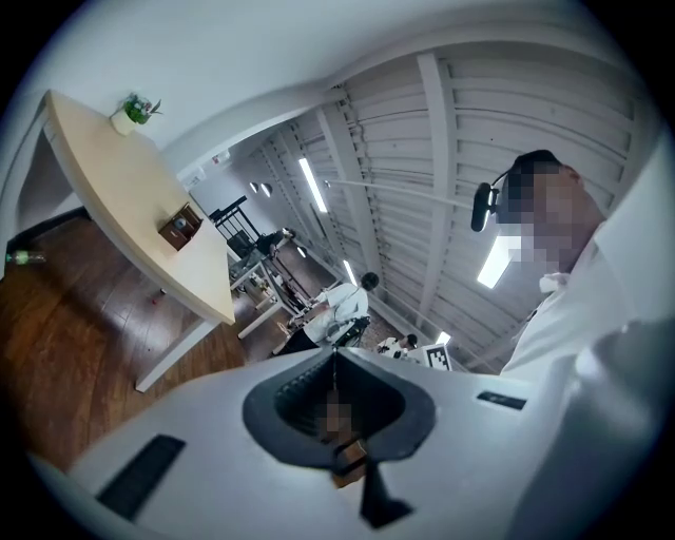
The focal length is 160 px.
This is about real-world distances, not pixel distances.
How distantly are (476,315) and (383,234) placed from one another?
2.353 meters

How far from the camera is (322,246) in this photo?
4743 mm

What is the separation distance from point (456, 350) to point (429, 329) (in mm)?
858

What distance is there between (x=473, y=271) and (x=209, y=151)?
138.10 inches

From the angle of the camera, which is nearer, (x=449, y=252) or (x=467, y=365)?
(x=449, y=252)

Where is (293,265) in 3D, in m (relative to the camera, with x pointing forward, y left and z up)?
(4.752, 1.333, 0.118)

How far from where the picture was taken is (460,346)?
290.1 cm

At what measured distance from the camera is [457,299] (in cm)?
246.2

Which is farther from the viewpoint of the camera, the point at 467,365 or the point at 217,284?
the point at 467,365

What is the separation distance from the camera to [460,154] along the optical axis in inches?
45.53

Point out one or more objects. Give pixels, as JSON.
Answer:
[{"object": "seated person", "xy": [343, 305]}, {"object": "desk", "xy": [117, 191]}, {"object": "box", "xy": [181, 225]}, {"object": "plant", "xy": [134, 108]}]

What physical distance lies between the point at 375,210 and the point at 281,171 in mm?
3030

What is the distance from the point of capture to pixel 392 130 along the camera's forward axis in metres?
1.513

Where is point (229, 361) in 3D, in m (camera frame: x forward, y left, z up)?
(1.173, 0.988, -0.845)

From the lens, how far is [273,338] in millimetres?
2406

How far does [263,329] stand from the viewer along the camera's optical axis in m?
2.311

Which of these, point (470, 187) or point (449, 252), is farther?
point (449, 252)

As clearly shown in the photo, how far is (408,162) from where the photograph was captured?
5.569 feet
